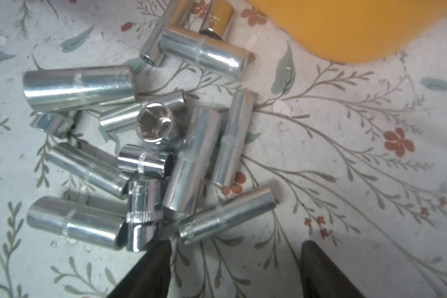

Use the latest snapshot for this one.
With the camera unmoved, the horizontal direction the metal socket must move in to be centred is right.
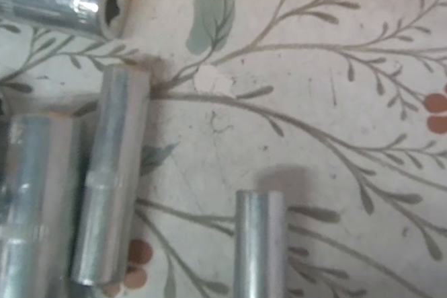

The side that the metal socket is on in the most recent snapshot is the left.
